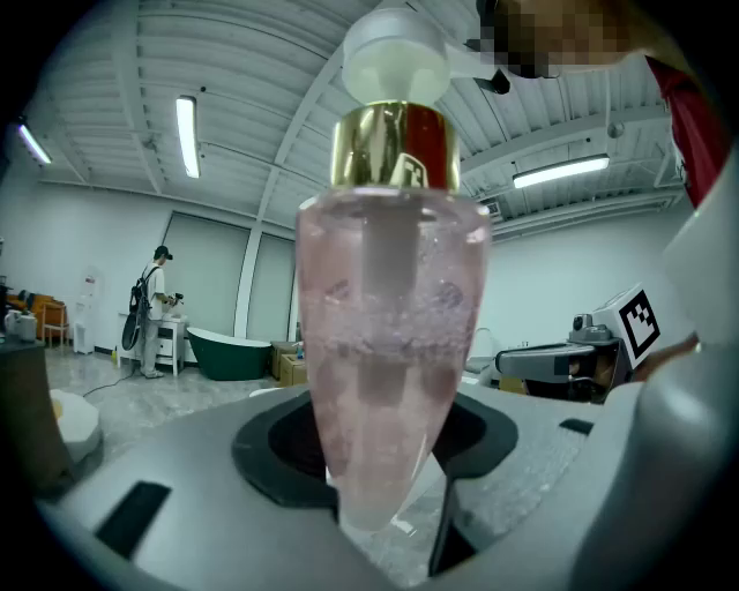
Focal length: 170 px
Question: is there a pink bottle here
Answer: Yes.

